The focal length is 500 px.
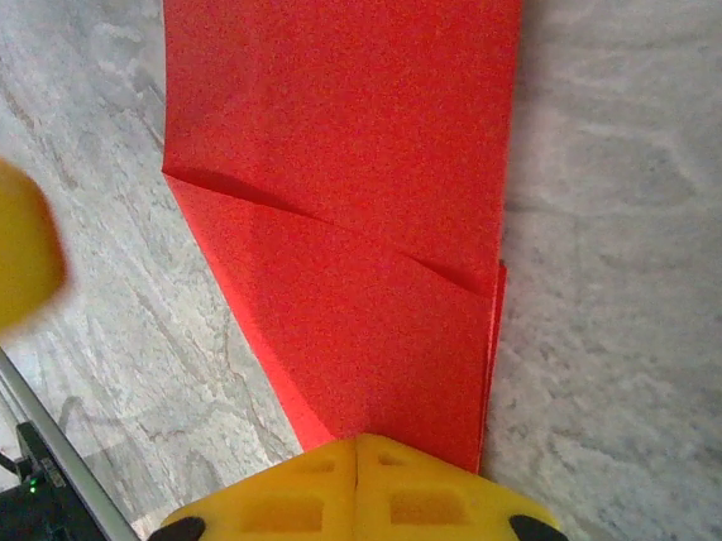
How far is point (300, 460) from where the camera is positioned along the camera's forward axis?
80mm

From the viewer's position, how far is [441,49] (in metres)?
0.07

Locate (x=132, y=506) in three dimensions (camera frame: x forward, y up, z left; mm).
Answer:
(229, -112, 108)

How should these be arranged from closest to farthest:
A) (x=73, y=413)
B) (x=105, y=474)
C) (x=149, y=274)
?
(x=149, y=274)
(x=105, y=474)
(x=73, y=413)

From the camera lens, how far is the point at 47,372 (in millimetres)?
310

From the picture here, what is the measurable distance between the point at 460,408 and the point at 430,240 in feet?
0.09

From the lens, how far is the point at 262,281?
0.11m

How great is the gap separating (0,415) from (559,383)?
0.67 m

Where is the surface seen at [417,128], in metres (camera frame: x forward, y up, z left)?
(0.071, 0.020, -0.008)

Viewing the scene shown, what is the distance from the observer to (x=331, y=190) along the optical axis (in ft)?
0.28

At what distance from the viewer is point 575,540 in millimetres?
67

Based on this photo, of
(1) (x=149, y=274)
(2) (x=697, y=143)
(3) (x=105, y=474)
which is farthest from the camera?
(3) (x=105, y=474)

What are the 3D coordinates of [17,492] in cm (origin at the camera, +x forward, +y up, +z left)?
(33.7, -15.6, 24.2)

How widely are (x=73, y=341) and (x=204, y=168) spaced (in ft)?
0.59

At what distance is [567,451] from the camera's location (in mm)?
66

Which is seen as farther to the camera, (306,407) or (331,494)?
(306,407)

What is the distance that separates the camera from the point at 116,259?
175 mm

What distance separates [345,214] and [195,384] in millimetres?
90

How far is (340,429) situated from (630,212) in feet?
0.22

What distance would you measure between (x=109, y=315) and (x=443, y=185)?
169 millimetres

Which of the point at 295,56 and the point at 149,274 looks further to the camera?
the point at 149,274

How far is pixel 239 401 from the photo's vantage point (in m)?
0.13

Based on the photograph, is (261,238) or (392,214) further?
(261,238)
